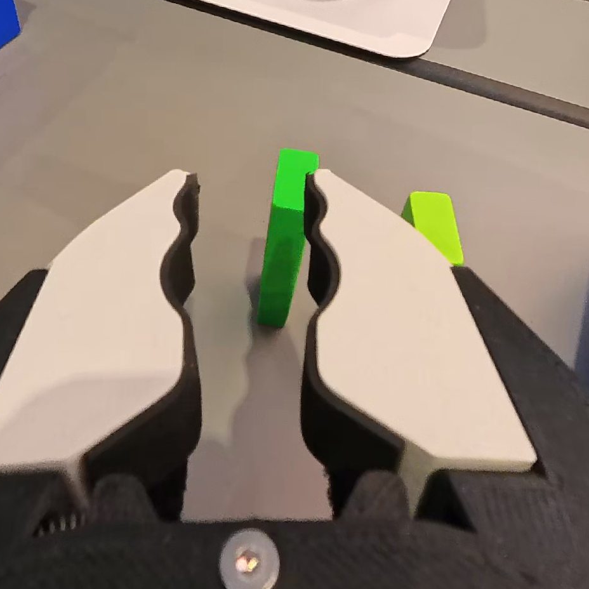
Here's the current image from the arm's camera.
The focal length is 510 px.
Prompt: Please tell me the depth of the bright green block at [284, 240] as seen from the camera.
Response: Roughly 18.8 centimeters.

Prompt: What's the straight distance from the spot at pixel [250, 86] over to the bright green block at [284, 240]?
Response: That's roughly 19.4 centimeters.

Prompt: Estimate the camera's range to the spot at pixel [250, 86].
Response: It's 33.3 centimeters away.

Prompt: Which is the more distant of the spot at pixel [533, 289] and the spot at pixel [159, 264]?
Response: The farther one is the spot at pixel [533, 289].

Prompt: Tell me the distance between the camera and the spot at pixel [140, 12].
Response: The depth is 36.3 centimeters.

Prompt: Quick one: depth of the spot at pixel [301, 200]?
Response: The spot at pixel [301, 200] sits about 17.5 centimeters away.

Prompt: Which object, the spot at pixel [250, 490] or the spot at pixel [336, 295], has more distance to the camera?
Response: The spot at pixel [250, 490] is further.

